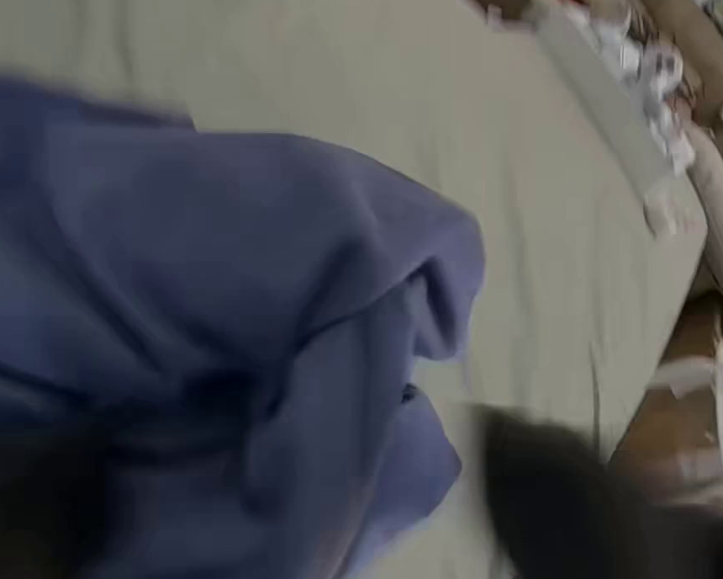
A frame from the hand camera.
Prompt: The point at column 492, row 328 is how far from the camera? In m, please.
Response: 0.290 metres.

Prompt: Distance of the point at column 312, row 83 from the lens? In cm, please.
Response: 28.3 centimetres.

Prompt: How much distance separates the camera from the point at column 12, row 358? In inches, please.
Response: 5.1 inches.

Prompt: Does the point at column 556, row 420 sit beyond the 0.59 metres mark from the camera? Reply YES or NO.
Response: NO.

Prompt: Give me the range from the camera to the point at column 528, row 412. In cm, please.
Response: 28.3 centimetres.

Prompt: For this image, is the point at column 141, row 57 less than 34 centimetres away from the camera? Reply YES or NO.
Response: YES.

